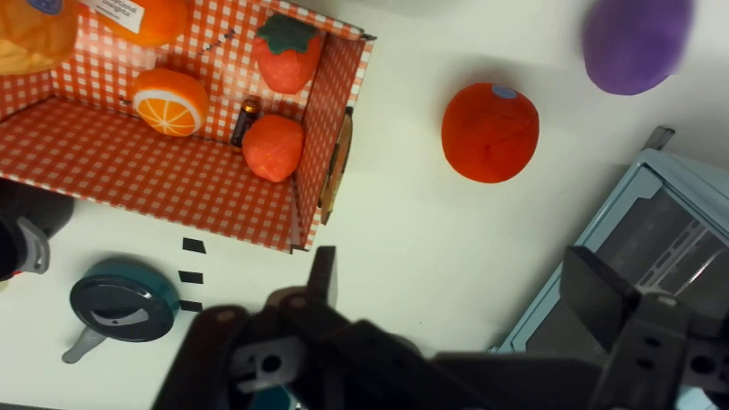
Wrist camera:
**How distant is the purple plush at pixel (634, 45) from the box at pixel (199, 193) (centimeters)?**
Somewhere around 33.8 centimeters.

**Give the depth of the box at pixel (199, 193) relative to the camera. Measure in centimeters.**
Close to 34.0 centimeters.

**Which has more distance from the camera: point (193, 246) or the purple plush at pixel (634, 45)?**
Looks like point (193, 246).

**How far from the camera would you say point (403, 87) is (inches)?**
I'd say 14.1 inches.

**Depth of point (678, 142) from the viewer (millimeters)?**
That's 385 millimeters.

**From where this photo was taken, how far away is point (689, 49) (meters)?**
Around 0.339 meters.

